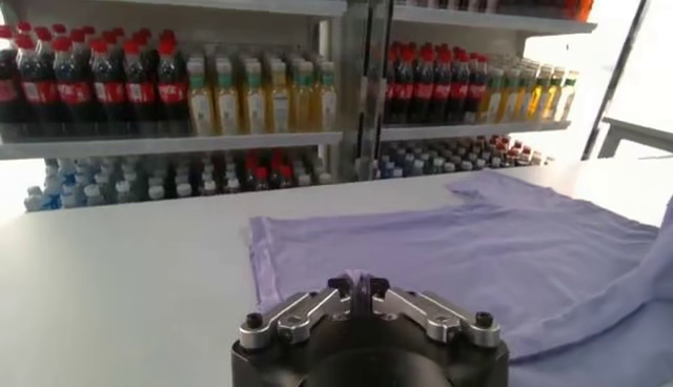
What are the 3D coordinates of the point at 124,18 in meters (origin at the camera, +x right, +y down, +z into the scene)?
(-0.645, -0.549, 1.045)

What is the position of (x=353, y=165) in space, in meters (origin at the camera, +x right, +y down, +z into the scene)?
(0.052, -0.100, 1.041)

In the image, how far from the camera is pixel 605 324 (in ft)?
1.04

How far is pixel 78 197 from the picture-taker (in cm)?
93.5

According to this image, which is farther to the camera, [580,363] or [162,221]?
[162,221]

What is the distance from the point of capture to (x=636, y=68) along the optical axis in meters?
2.13

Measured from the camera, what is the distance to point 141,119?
893 millimetres

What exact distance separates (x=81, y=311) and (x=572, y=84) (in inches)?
63.11

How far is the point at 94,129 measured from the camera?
34.16 inches

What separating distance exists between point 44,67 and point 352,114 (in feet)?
2.45

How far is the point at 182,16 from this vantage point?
1.09m

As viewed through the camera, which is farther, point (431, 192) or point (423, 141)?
point (423, 141)

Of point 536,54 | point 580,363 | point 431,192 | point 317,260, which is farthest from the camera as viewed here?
point 536,54

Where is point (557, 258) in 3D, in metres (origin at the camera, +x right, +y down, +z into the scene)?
(0.269, 0.072, 0.419)

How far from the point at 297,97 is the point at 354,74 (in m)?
0.18

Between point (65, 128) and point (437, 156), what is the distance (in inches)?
46.93

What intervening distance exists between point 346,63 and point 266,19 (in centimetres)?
38.6

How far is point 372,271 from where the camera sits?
1.243ft

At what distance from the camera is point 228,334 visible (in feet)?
0.96

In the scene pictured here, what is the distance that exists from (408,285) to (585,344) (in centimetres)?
16.0

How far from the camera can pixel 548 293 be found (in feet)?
1.18

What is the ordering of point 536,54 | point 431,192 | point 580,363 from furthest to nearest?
1. point 536,54
2. point 431,192
3. point 580,363

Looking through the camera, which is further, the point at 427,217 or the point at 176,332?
the point at 427,217
